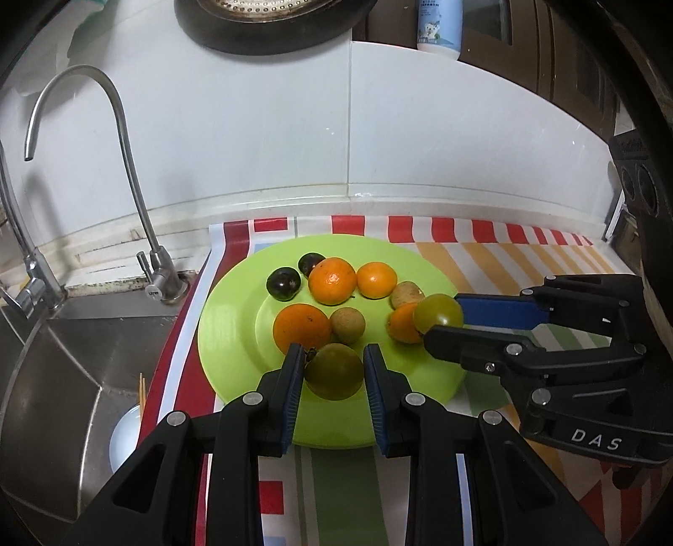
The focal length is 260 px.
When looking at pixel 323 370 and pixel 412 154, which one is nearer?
pixel 323 370

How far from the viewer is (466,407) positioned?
0.150 meters

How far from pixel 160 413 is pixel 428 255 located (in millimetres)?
313

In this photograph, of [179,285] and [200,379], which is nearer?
[200,379]

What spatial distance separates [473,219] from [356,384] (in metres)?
0.331

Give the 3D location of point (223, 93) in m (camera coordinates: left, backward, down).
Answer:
(0.122, -0.209, -0.214)

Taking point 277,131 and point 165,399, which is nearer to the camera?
point 165,399

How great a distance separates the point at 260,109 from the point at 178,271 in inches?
8.42

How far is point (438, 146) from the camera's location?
0.281m

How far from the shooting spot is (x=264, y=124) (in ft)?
0.800

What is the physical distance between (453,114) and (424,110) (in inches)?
1.66

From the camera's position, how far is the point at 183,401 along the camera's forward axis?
0.152 m

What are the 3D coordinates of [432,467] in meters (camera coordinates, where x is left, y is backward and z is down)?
(-0.025, -0.049, 0.045)

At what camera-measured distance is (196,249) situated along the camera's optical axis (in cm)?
30.5

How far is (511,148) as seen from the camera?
0.921 feet

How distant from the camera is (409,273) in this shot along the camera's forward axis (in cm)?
24.2

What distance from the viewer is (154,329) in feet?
0.744

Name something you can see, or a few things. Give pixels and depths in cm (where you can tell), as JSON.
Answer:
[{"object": "worktop", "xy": [525, 269], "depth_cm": 27.9}, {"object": "lime-green plate", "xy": [236, 336], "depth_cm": 18.5}, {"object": "white bottle", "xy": [440, 25]}, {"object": "dark pan", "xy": [274, 25]}, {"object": "white tiled wall", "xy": [420, 139], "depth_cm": 27.4}, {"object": "green fruit", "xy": [334, 371], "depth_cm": 11.0}]
